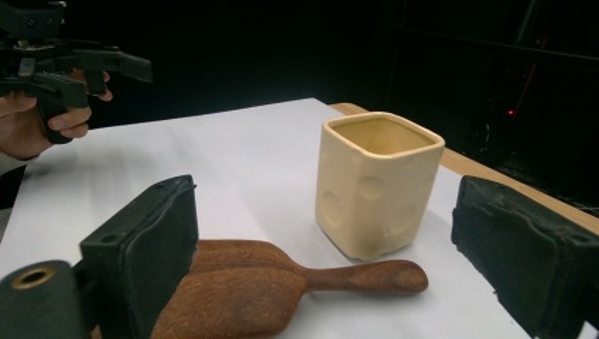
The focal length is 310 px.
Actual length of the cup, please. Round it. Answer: 14 cm
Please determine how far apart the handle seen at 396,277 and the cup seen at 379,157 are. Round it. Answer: 9 cm
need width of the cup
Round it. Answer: 10 cm
